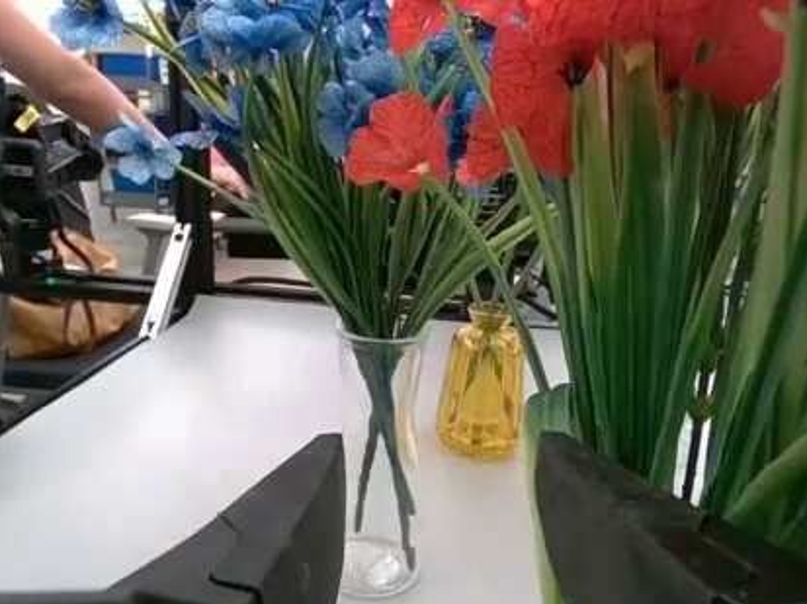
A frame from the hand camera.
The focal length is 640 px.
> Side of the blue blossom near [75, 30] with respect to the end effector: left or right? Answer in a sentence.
To grasp the blue blossom near [75, 30], the jaws have to slide left.
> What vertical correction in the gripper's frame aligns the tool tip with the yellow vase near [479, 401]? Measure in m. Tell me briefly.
You'd move 0.140 meters down.
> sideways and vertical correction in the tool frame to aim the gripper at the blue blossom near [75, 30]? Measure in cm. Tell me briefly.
The gripper should go 12.1 centimeters left and 8.6 centimeters up.
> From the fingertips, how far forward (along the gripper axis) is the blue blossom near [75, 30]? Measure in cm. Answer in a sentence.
Ignoring sideways offset, the blue blossom near [75, 30] is ahead of the fingertips along the gripper's pointing direction by 15.7 centimeters.
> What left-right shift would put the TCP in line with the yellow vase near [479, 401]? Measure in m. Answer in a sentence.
The left/right gap between the gripper fingers and the yellow vase near [479, 401] measures 0.062 meters right.
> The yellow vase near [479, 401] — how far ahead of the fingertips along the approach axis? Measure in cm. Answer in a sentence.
Along the tool axis, the yellow vase near [479, 401] sits beyond the tool tip by 33.1 centimeters.
